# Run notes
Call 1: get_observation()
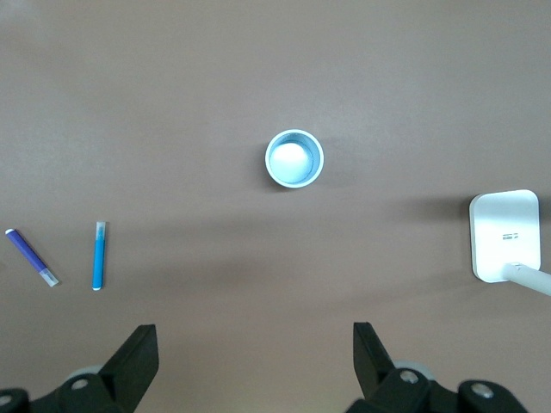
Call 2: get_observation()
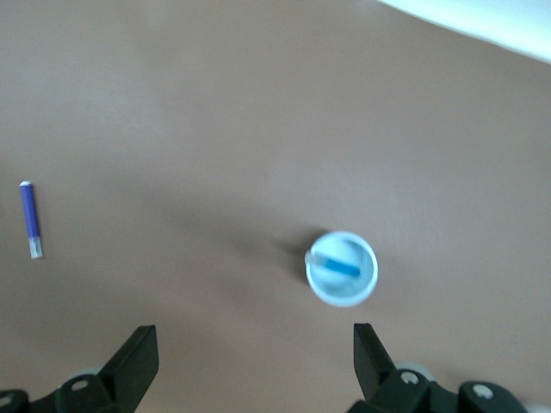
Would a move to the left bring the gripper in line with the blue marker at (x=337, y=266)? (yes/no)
no
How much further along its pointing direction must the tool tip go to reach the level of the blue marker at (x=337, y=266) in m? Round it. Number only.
0.33
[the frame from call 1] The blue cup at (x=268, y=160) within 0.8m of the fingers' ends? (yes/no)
yes
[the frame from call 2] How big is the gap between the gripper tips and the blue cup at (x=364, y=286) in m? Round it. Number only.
0.29
